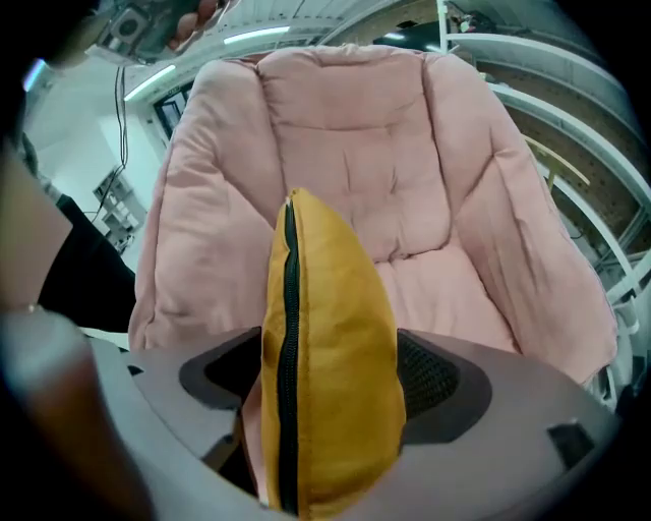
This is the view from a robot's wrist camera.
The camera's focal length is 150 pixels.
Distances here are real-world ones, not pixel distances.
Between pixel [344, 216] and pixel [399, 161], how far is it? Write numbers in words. seventeen centimetres
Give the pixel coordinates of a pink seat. [346, 153]
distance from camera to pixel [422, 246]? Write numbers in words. thirty-one centimetres
